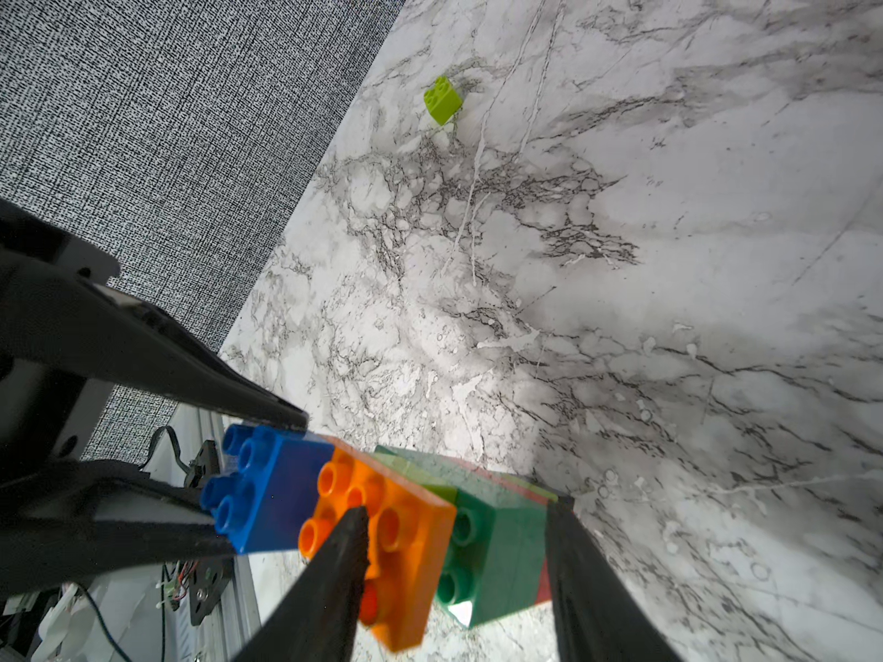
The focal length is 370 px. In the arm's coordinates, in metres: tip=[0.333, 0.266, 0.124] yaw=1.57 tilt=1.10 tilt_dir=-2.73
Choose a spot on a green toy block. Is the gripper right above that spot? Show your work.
Green toy block: at (443, 102)
Going straight down, the gripper lands at: (457, 532)
Gap right in the picture ≈ -0.091 m
Gap up in the picture ≈ 0.360 m
Picture right, in the arm's axes = (cos(yaw), sin(yaw)) = (cos(1.57), sin(1.57)) = (0.001, 1.000)
Picture up, in the arm's axes = (-sin(yaw), cos(yaw)) = (-1.000, 0.001)
Move = gap right * picture right + gap up * picture up = -0.091 * (0.001, 1.000) + 0.360 * (-1.000, 0.001) = (-0.360, -0.091) m
New position = tip + move = (0.333, 0.266) + (-0.360, -0.091) = (-0.027, 0.175) m
Length of the move = sqrt((-0.360)^2 + (-0.091)^2) = 0.371 m
Lined up (within 0.02 m)? 0.371 >= 0.02, so no
